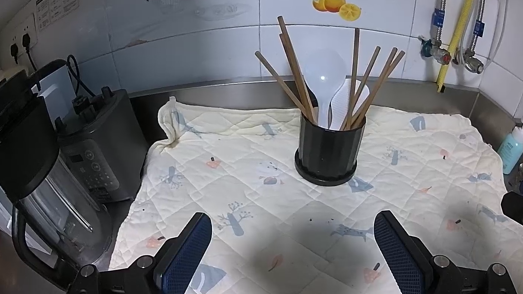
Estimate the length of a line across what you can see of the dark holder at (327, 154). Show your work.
Physical size ≈ 9.6 cm
Edge pixels: (299, 144), (357, 154)
Size in pixels = √((357 − 299)² + (154 − 144)²) = 59 px
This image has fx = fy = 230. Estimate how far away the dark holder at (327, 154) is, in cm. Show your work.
Depth = focal length × physical size ÷ size in pixels = 230 × 9.6 ÷ 59 = 37.4 cm
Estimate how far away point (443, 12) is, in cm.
34.7
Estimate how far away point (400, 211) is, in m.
0.337
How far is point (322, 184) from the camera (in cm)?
37.9
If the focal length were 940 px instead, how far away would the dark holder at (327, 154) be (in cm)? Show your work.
Depth = focal length × physical size ÷ size in pixels = 940 × 9.6 ÷ 59 = 152.9 cm
